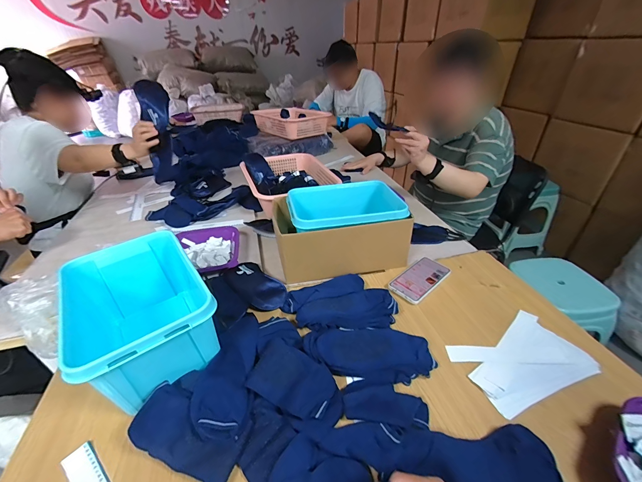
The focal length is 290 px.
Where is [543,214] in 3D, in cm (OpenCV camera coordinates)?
(142.1, -17.1, 183.8)

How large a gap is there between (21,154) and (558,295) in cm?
199.7

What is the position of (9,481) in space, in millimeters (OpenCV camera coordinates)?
(-420, 324, 387)

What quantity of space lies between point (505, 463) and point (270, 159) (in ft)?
3.70

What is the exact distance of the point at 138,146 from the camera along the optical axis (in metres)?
0.92

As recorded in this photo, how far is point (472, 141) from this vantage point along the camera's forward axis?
3.529ft

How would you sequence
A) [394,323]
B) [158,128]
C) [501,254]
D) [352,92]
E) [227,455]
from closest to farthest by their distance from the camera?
[227,455]
[394,323]
[158,128]
[501,254]
[352,92]

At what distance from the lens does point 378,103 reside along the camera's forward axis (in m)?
1.97

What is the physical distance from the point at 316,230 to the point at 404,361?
319mm

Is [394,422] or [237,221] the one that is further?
[237,221]

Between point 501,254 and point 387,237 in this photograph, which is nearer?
point 387,237

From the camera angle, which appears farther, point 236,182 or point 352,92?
point 352,92

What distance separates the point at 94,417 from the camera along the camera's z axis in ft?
1.48

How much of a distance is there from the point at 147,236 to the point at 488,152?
43.74 inches

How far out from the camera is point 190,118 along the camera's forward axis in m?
2.09

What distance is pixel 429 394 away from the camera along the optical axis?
484 millimetres

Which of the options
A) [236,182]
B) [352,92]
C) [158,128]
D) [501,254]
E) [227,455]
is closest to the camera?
[227,455]

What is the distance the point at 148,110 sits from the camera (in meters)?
0.89

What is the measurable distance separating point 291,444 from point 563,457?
0.39 m

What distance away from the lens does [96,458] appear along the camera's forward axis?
1.345 feet

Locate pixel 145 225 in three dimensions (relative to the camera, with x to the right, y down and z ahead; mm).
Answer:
(-560, -50, 919)

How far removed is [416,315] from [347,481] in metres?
0.34

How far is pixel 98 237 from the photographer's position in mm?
859
